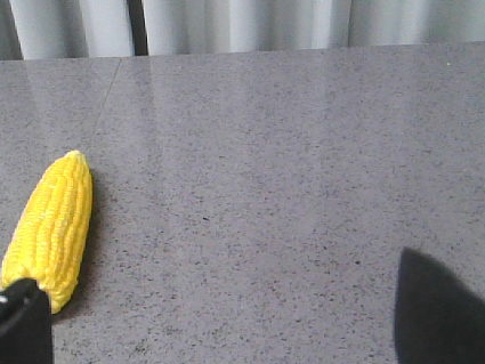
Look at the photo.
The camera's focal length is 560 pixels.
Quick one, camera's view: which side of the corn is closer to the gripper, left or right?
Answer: right
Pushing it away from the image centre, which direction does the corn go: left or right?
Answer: left
